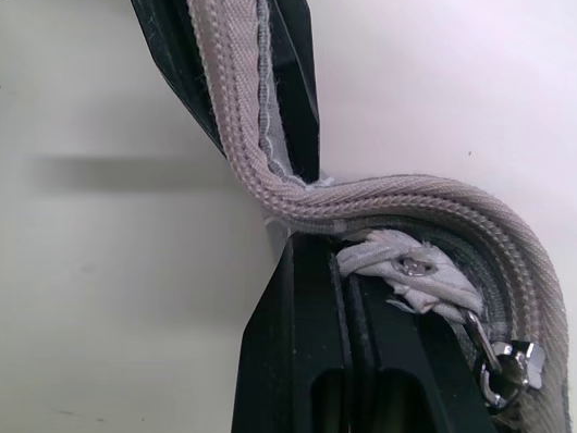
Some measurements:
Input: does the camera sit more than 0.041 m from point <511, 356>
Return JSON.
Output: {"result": true}
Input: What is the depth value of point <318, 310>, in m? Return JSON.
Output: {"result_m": 0.063}
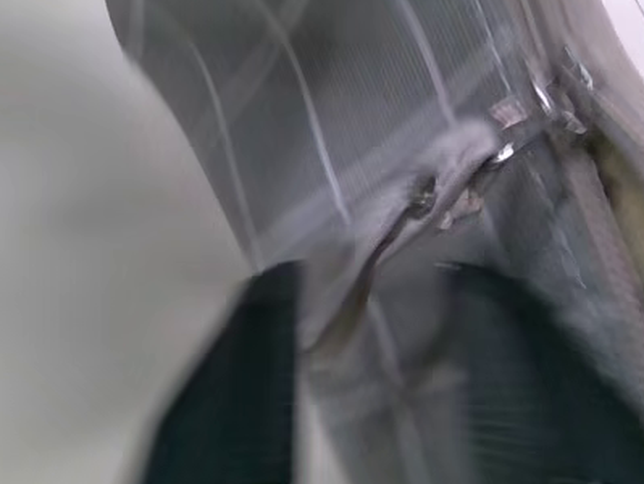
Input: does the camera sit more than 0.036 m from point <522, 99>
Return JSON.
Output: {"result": true}
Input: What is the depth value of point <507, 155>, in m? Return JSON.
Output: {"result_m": 0.086}
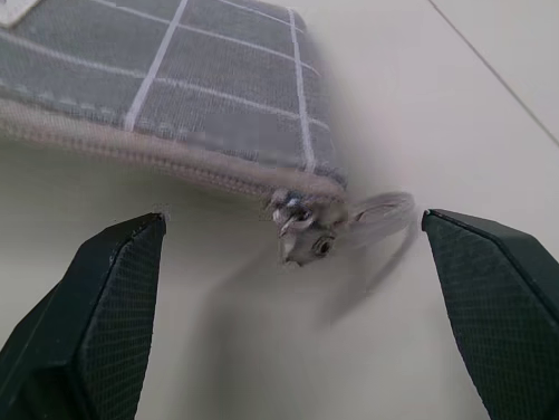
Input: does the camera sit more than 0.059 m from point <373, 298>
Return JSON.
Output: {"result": true}
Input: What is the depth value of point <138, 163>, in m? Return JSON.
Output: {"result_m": 0.090}
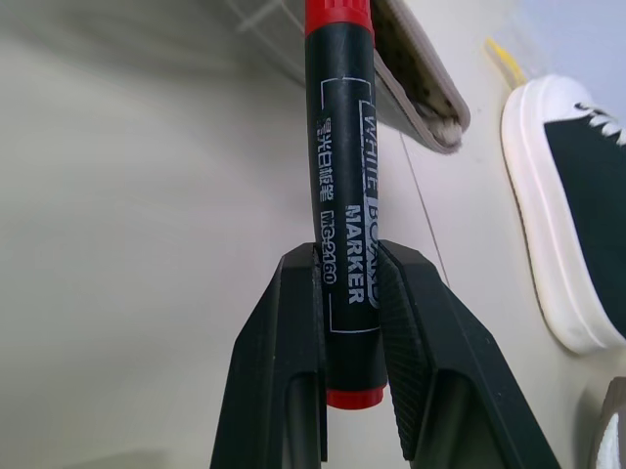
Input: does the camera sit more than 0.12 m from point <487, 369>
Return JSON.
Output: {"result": false}
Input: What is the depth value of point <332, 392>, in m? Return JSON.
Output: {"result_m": 0.086}
